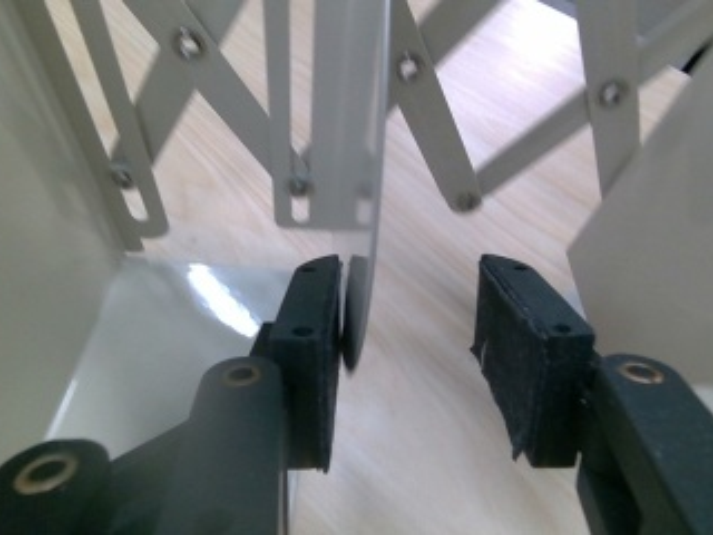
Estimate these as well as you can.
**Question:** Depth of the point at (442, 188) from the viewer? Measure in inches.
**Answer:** Around 6.7in.

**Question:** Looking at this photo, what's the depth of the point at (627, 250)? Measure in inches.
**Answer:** The depth is 6.7in.

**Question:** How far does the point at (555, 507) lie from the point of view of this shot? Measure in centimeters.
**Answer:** 16.5cm, roughly.

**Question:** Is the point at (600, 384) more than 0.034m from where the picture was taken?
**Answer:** yes

